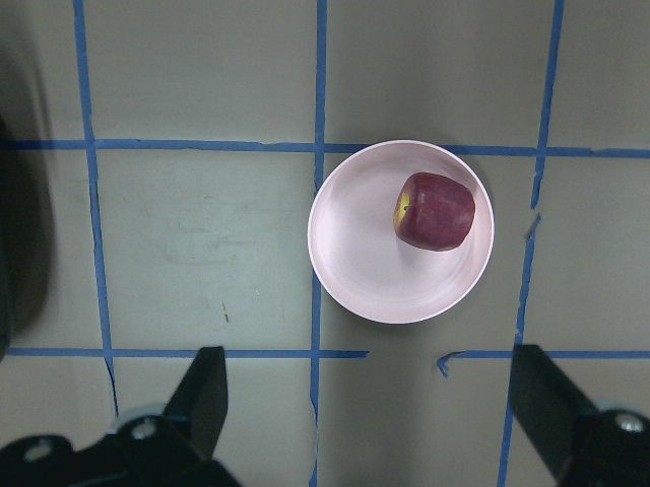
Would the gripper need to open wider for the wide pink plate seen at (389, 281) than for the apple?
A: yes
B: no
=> A: yes
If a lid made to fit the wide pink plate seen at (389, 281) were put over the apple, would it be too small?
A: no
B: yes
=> A: no
